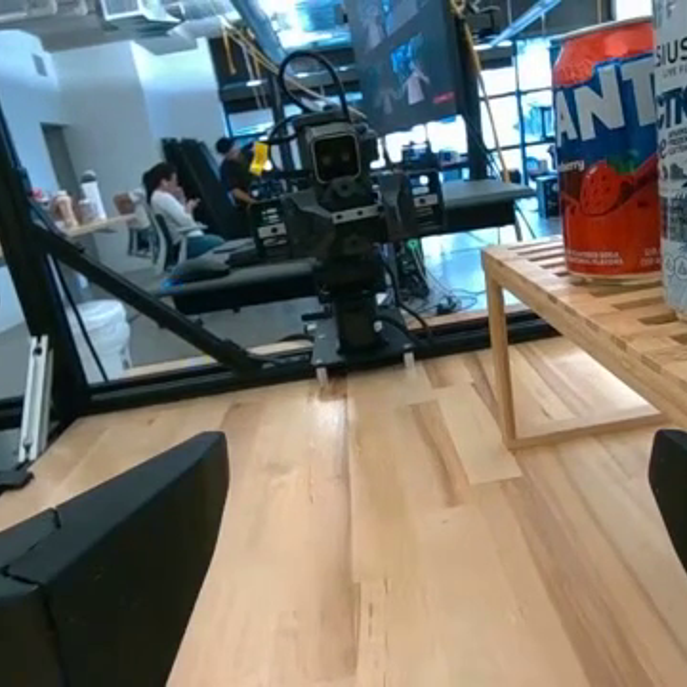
[INFO] the can lid L/R: Right.
[INFO] the red aluminium can L/R: Right.
[INFO] the can lid height off gripper centerline, wrist view: Up: 4 inches.
